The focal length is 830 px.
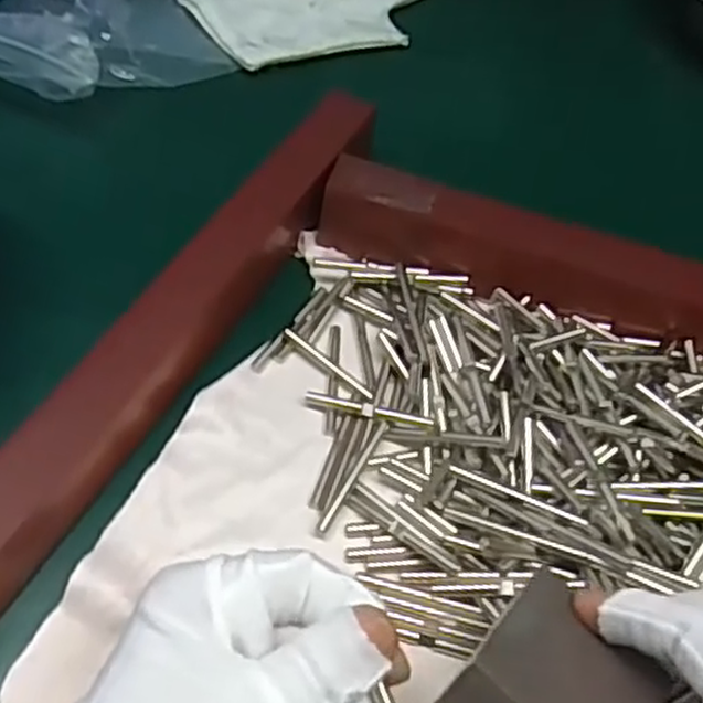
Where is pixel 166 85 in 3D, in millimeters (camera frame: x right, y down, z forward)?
(-103, -147, 450)

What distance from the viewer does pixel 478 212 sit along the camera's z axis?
374 millimetres

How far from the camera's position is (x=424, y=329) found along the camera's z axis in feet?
1.191

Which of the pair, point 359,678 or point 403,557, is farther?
point 403,557

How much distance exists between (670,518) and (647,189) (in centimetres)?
24.1

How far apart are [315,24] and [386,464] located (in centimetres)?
28.1

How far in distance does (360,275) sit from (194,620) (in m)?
0.197

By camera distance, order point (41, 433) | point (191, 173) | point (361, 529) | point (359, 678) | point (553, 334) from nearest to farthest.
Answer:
point (359, 678) < point (41, 433) < point (361, 529) < point (553, 334) < point (191, 173)

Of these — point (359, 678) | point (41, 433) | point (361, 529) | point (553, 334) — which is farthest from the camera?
point (553, 334)

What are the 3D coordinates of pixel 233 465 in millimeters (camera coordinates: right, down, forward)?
(-48, 46, 334)

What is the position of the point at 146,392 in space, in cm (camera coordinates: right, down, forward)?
(-8.2, 1.6, 32.8)

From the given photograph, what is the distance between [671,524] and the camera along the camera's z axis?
32.8 centimetres

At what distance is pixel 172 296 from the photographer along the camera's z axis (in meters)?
0.333

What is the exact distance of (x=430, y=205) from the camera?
368 mm

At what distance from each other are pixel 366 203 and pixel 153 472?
0.150 m

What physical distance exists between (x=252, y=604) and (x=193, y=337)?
141 millimetres

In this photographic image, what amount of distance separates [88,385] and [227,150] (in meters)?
0.213

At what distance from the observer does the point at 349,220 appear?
380mm

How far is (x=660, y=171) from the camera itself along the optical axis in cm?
50.3

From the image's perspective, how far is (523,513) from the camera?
318 millimetres

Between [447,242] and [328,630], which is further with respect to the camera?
[447,242]

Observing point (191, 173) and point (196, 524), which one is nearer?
point (196, 524)

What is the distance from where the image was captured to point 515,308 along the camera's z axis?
14.87 inches
